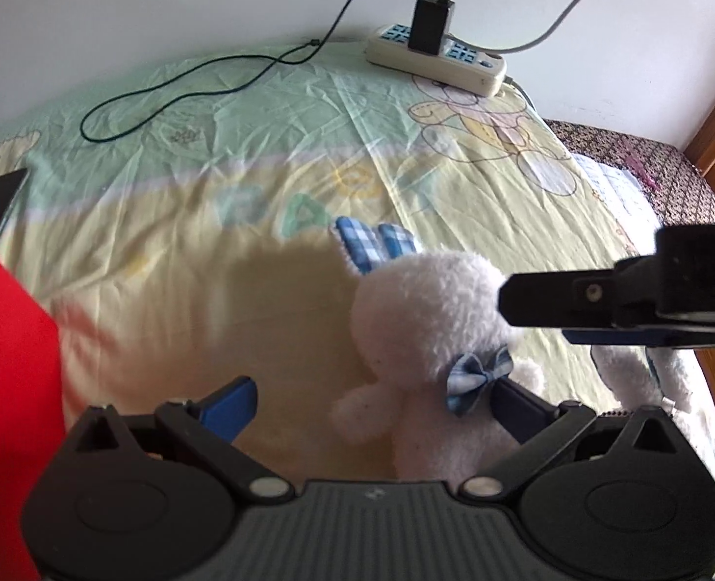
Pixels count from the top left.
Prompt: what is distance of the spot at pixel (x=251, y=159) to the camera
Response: 26.3 cm, roughly.

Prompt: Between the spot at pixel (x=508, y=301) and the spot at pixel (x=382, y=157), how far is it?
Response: Best guess: 20.1 cm.

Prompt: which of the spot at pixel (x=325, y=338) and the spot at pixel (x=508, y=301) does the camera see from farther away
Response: The spot at pixel (x=325, y=338), I'd say.

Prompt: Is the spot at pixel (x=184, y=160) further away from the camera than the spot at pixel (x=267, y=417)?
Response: yes

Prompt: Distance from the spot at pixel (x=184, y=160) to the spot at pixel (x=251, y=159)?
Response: Estimated: 5.8 cm.

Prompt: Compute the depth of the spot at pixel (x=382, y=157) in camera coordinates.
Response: 27.8 cm or so.

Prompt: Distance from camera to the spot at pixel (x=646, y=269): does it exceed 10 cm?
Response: no

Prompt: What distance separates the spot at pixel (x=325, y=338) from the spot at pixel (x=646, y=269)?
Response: Approximately 15.6 cm.

